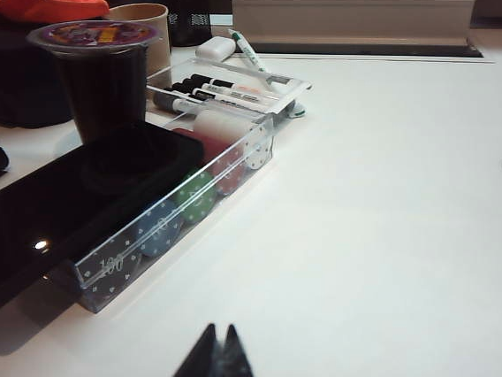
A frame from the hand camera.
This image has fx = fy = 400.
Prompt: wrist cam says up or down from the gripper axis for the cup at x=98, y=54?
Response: up

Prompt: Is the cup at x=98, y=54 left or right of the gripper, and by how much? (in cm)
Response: left 10.3

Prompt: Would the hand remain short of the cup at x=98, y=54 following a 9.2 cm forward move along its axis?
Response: Yes.

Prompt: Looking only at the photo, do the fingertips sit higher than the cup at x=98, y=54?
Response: No.

